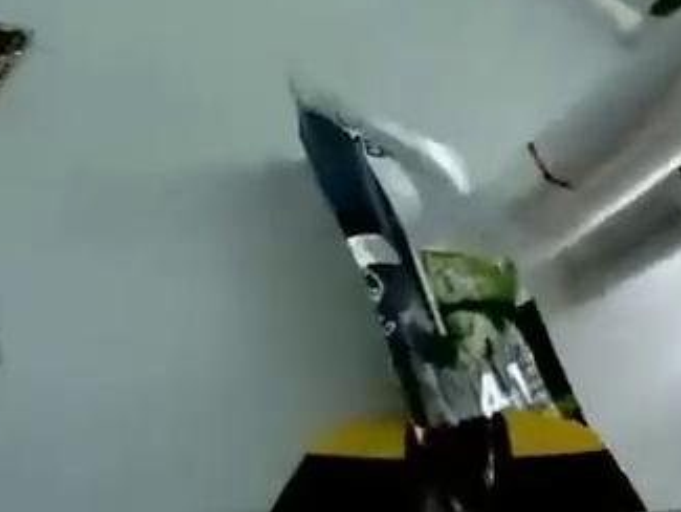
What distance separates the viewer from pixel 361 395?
134mm

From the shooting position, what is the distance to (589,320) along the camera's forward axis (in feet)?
0.648

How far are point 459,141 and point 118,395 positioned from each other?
195 mm

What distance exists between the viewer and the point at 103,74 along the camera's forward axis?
14.6cm

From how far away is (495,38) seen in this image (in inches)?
12.65

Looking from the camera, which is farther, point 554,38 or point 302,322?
point 554,38

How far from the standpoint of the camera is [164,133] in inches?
5.81

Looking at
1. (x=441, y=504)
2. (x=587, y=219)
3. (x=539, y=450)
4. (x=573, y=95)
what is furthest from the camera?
(x=573, y=95)

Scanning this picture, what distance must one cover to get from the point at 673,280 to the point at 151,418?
340 millimetres

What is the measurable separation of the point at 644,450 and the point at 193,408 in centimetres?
20.3

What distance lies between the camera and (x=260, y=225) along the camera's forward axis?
0.148 metres

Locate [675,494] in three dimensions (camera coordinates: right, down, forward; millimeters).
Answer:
(167, 135, 161)

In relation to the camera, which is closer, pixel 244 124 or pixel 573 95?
pixel 244 124

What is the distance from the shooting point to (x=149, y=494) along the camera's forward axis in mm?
96

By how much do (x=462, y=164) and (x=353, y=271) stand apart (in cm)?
9.5

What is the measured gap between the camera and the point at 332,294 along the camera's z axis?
14.6cm

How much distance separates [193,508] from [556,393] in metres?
0.140

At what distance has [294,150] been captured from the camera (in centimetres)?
16.9

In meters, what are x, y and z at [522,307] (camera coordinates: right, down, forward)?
(0.076, 0.023, 0.174)

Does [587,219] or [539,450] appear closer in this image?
[539,450]

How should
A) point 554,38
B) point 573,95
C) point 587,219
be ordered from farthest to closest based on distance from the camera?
point 554,38 → point 573,95 → point 587,219

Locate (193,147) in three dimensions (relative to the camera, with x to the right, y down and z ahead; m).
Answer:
(-0.054, -0.037, 0.150)

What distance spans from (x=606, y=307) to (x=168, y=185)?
219mm
